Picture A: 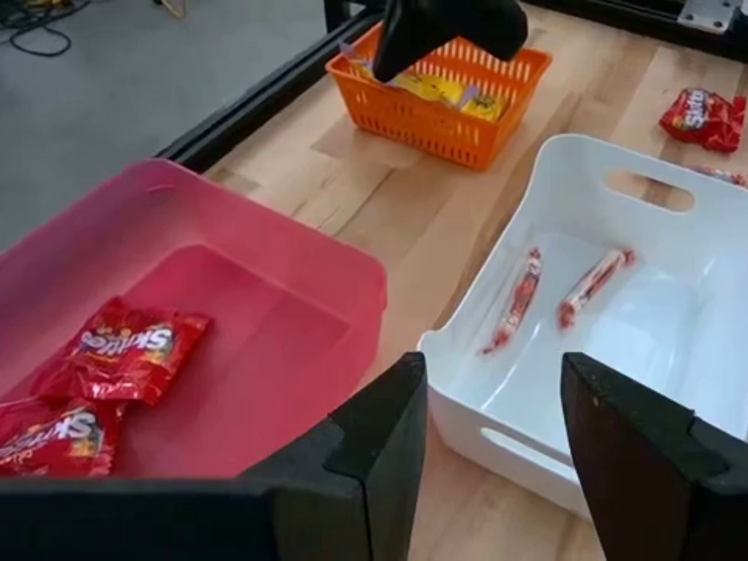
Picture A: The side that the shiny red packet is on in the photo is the right.
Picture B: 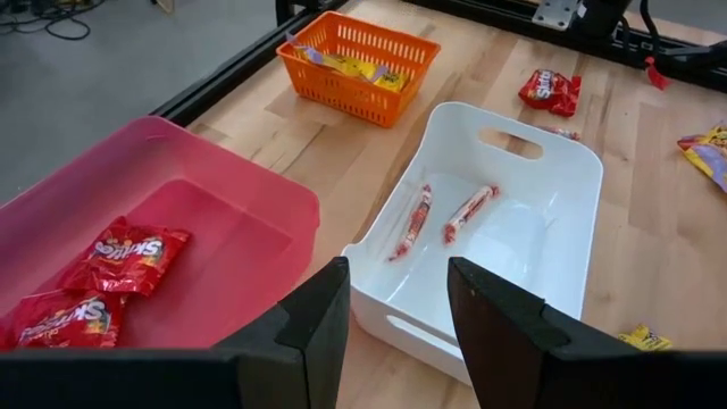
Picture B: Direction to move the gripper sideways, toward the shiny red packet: right.
